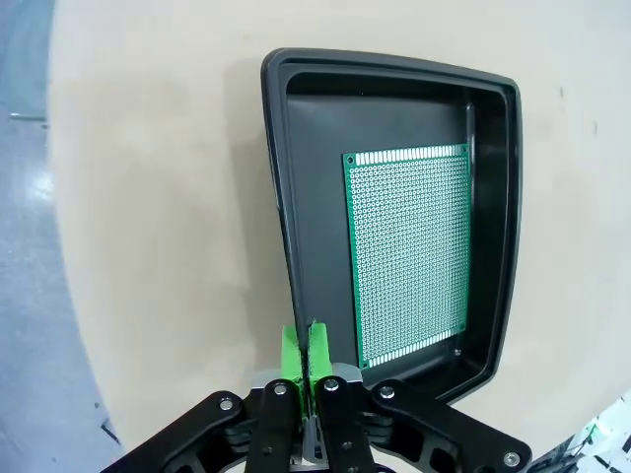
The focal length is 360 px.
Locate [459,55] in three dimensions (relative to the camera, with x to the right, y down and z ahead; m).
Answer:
(0.082, -0.105, 0.171)

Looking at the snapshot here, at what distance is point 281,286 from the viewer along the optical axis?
0.176m

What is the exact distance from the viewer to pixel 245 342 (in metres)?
0.178

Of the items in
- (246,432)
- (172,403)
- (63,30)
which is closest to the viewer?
(246,432)

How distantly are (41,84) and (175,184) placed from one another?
0.568 metres

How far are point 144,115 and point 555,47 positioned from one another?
269 mm

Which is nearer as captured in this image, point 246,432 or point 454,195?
point 246,432

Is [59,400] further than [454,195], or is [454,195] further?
[59,400]

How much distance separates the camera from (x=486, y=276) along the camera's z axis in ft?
0.615

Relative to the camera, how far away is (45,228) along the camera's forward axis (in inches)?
35.27

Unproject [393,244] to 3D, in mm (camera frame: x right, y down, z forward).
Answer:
(39, 2, 170)

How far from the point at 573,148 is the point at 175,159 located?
0.879 feet

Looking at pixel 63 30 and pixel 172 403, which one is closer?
pixel 63 30

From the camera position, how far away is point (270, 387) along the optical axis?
0.103 meters

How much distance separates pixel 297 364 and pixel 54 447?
5.414ft

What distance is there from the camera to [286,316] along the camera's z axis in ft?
0.592

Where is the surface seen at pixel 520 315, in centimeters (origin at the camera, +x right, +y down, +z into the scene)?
(15.6, 5.6, 23.5)

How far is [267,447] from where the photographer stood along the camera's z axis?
0.077m

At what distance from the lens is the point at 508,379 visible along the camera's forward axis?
253 millimetres

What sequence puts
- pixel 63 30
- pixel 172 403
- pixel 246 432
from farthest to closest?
pixel 172 403 > pixel 63 30 > pixel 246 432

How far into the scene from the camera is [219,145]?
151 millimetres

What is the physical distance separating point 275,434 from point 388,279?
107 millimetres

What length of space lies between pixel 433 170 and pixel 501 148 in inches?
1.59
